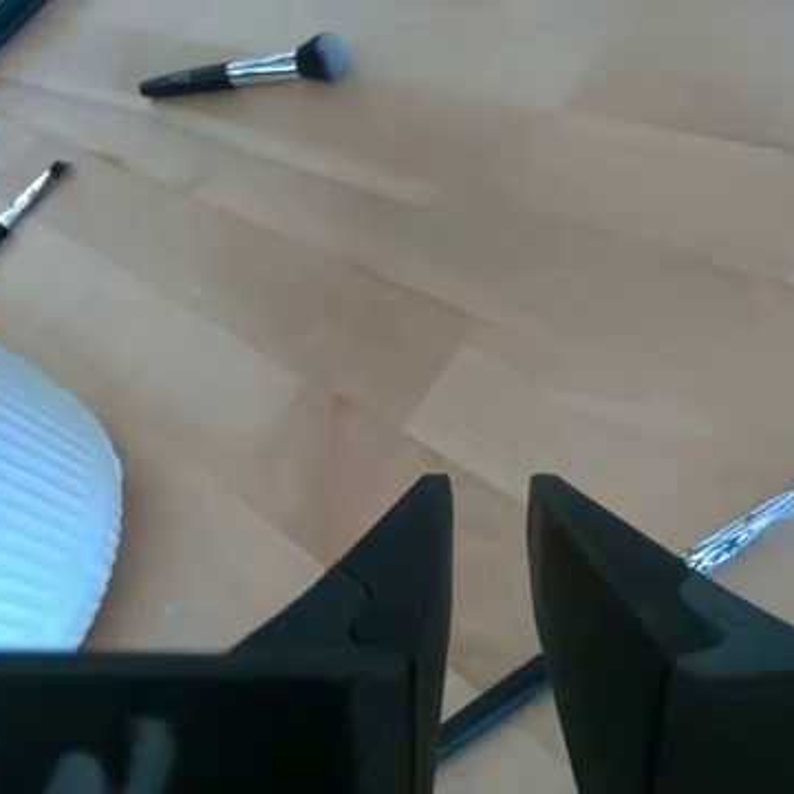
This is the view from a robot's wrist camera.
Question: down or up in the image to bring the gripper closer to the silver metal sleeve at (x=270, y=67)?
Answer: Up.

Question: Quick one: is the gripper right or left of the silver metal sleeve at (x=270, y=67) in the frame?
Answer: Right.

